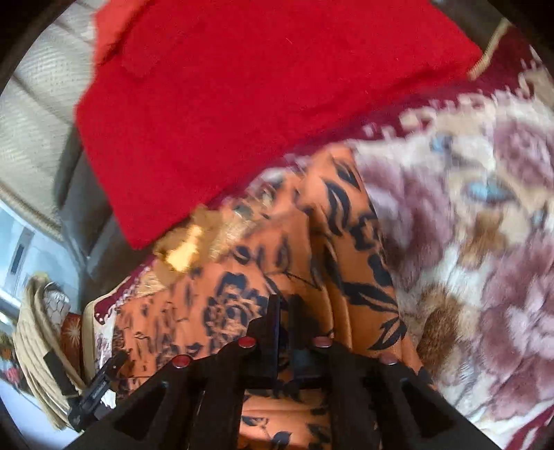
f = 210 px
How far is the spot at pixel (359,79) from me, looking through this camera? 205 mm
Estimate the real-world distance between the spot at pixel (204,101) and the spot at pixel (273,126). 122 mm
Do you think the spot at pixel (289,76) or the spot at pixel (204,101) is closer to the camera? the spot at pixel (289,76)
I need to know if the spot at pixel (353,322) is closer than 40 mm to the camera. no
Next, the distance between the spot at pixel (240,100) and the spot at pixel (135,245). 389 mm
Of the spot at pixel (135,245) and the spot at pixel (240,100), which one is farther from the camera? the spot at pixel (135,245)
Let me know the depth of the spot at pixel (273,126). 268 mm
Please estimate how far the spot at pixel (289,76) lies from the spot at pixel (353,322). 300 mm
